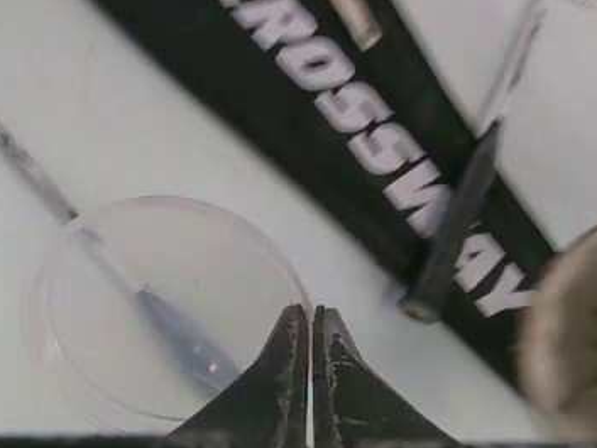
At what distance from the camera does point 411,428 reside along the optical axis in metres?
0.08

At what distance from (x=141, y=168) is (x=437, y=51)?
0.29m

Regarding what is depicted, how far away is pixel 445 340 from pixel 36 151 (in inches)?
12.60

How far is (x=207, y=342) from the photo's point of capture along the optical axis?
1.415ft

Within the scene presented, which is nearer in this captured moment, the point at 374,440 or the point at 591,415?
the point at 374,440

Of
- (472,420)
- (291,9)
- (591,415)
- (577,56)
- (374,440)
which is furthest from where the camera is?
(577,56)

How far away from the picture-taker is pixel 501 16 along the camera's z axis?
2.091ft

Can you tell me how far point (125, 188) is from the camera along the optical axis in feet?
1.47

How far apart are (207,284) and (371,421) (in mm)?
369

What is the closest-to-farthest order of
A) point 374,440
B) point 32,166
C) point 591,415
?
point 374,440 < point 591,415 < point 32,166

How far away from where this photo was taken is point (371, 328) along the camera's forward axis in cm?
47.9

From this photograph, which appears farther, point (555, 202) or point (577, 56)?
point (577, 56)

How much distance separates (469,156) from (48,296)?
34.9 cm

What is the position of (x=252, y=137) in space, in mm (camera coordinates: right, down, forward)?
(-33, -63, 488)

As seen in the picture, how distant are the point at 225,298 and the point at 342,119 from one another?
17.3 centimetres

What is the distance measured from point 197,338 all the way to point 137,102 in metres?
0.17

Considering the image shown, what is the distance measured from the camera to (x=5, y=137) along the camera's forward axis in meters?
0.43

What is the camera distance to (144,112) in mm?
471

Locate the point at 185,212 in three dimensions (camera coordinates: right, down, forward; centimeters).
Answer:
(-7.8, -0.8, 45.9)

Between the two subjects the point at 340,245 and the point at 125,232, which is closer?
the point at 125,232

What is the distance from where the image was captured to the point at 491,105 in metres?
0.59

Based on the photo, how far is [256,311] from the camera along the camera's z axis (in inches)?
17.79

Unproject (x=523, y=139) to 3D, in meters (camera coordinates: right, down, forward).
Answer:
(0.204, -0.077, 0.595)
